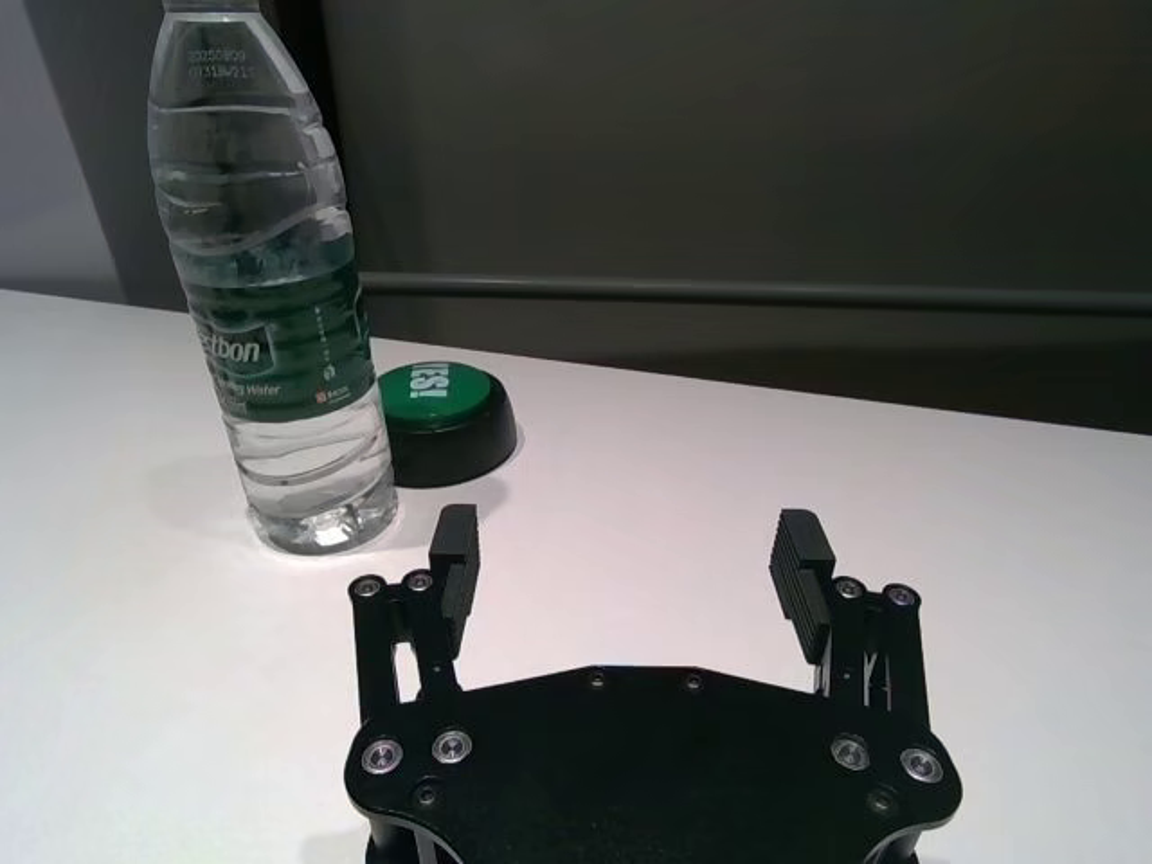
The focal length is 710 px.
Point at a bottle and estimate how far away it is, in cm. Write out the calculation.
Location: (245, 170)
Opposite edges: (183, 288), (353, 257)
Size in pixels = √((353 - 183)² + (288 - 257)²) = 173 px
Physical size ≈ 6.0 cm
Depth = focal length × physical size / size in pixels = 710 × 6.0 / 173 = 24.6 cm
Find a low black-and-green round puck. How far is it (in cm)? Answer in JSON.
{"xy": [450, 418], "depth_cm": 34.3}
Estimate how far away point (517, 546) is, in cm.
31.3
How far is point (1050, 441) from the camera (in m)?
0.385
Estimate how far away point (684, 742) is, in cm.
10.2
